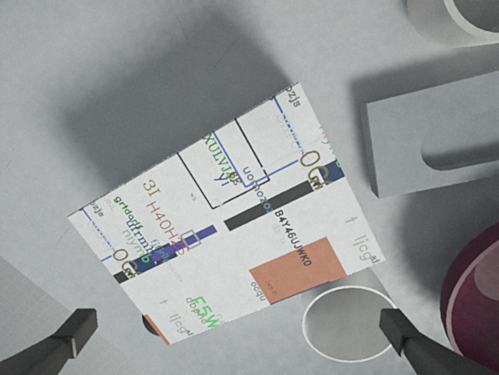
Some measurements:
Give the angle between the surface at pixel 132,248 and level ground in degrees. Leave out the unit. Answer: 0
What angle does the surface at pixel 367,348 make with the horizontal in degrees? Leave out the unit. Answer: 89
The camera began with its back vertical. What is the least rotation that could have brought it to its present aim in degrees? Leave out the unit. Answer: 71
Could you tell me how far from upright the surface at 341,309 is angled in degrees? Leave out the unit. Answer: 8
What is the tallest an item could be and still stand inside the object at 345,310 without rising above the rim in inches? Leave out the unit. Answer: 2.6
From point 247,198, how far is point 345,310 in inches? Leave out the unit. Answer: 5.7
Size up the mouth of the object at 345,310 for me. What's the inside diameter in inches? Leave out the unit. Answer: 2.4
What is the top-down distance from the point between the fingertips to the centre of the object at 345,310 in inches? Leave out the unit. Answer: 3.7
